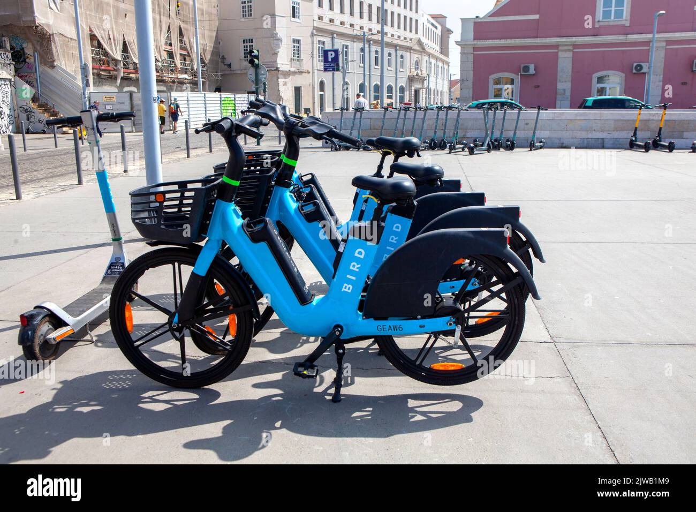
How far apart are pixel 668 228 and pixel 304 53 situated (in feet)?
183

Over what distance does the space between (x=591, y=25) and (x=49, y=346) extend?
112 ft

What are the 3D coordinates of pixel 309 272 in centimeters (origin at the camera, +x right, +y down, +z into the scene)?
(-35, 15, 527)

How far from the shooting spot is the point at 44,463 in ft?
8.14

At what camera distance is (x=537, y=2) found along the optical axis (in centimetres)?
3134

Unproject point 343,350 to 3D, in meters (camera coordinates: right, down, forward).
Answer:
(-0.02, 0.48, 2.97)

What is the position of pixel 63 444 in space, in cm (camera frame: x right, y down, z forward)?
(-128, 85, 262)

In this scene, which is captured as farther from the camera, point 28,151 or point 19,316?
point 28,151

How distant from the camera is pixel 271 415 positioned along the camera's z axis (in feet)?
9.39

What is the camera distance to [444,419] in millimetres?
2834

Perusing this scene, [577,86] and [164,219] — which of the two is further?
[577,86]

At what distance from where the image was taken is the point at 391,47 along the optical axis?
237ft

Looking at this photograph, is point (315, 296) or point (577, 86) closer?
point (315, 296)

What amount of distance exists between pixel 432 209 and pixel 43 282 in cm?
332

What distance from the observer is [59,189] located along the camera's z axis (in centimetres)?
1007

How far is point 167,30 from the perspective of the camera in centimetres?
4759

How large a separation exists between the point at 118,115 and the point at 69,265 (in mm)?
2411

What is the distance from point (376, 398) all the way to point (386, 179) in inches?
44.8

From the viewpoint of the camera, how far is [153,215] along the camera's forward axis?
2.88 meters

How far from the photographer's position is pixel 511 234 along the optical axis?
359 centimetres
